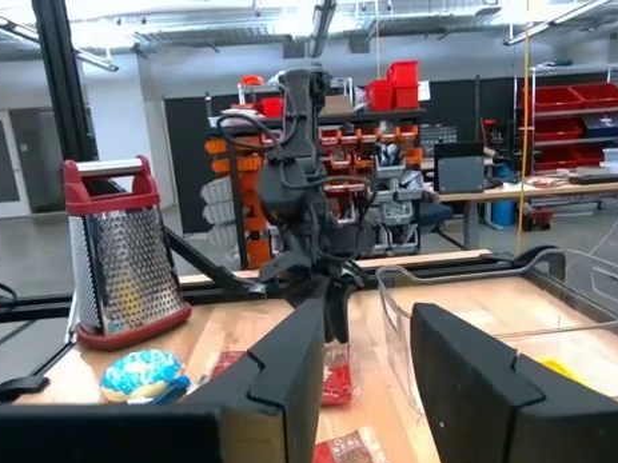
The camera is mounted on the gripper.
Were the wrist camera rolled upside down about its lens axis, would the red popcorn packet located at (346, 455) show up to the right or left of the blue-frosted donut? -> left
From the camera's view, which side of the blue-frosted donut should you push, right or left, to slide it toward the red popcorn packet located at (346, 455)? -> left
If detections are sorted by top-left-origin y in descending order, which comes first, the blue-frosted donut or the red popcorn packet located at (346, 455)? -> the red popcorn packet
